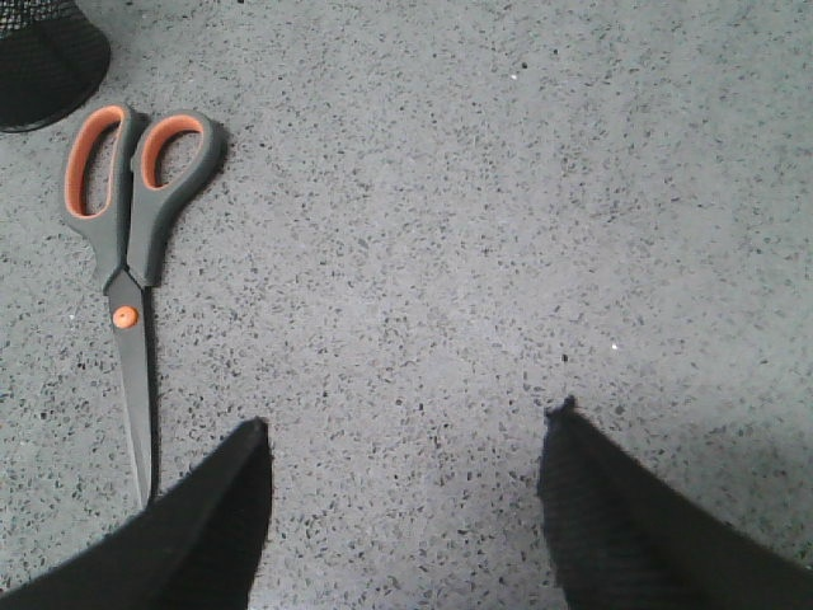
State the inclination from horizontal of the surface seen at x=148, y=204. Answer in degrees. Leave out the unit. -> 4
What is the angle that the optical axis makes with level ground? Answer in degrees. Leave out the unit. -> 64
